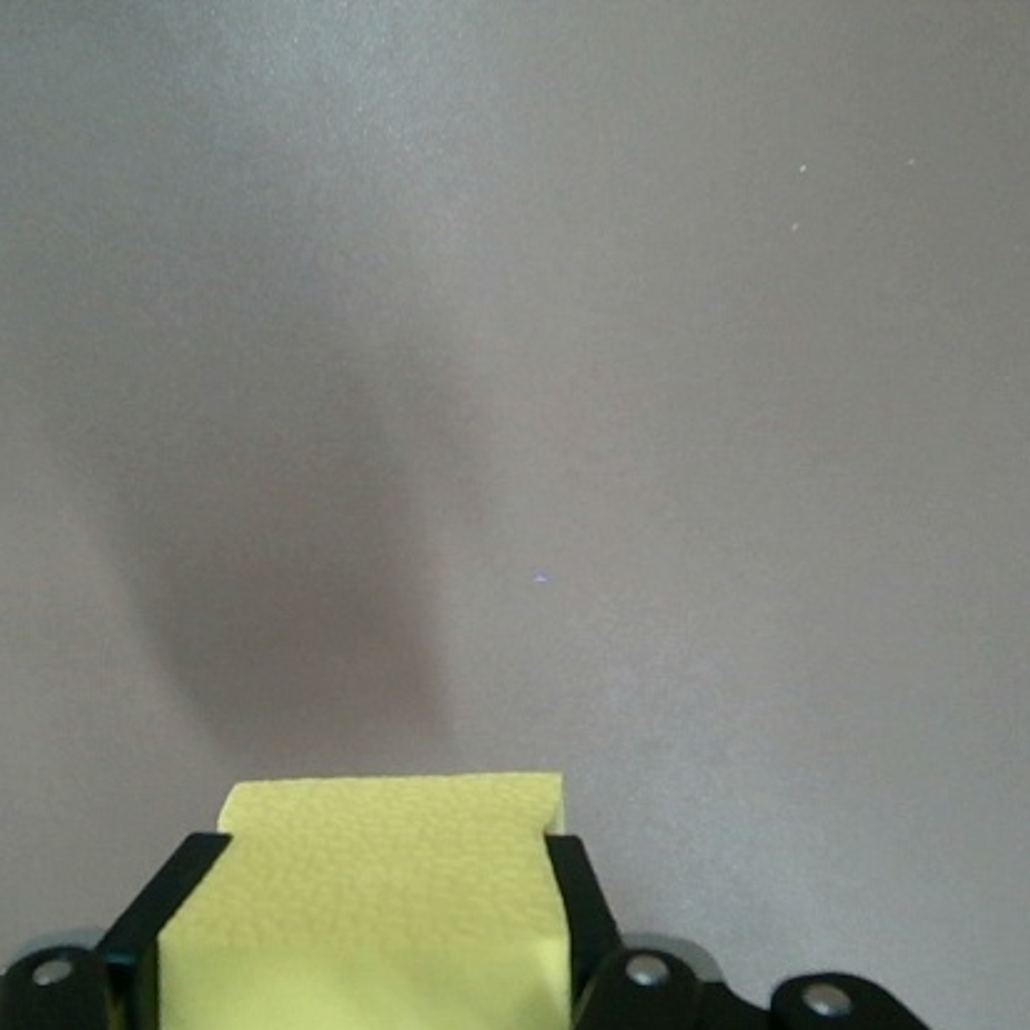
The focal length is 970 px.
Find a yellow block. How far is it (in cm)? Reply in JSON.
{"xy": [370, 983], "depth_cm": 12.8}
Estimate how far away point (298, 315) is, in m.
0.26
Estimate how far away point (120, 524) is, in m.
0.26
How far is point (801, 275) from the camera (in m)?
0.26
